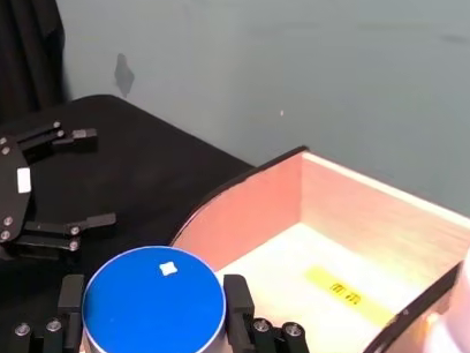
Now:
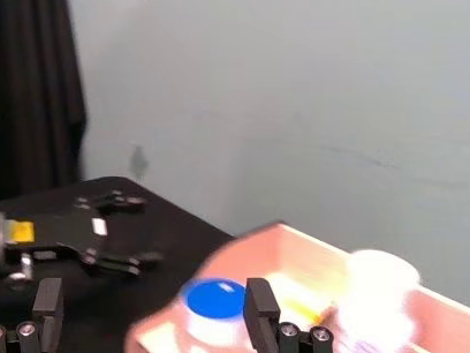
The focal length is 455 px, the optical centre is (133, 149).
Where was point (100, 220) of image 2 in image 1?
[26, 170]
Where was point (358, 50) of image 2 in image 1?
out of view
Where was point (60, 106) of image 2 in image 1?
[27, 15]
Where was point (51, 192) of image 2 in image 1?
[21, 120]
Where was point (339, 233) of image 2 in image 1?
[386, 151]
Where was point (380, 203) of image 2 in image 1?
[455, 104]
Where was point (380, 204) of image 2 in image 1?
[455, 106]
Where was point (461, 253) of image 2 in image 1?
out of view
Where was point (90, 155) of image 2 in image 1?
[72, 71]
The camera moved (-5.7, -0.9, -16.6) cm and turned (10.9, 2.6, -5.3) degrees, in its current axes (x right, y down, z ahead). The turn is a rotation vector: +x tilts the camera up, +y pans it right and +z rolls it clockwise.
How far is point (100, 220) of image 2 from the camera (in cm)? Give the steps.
Match in image 1: (26, 170)
Lens distortion: small
Without the rotation = (26, 170) rotated by (-10.9, -2.6, 5.3) degrees = (-5, 248)
Shift in x = -5 - 100 = -105 px
Pixels from centre = -5 - 133 = -138 px
Depth = (focal length × move right - pixels from centre × move ahead) / shift = (455 × (-5.7) - (-138) × (-16.6)) / (-105) = (-2593.5 - 2290.8) / (-105) = -4884.3 / (-105) = 46.5 cm
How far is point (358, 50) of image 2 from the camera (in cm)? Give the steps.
Match in image 1: out of view, so can't triangulate
Depth by eye ≈ 48.1 cm
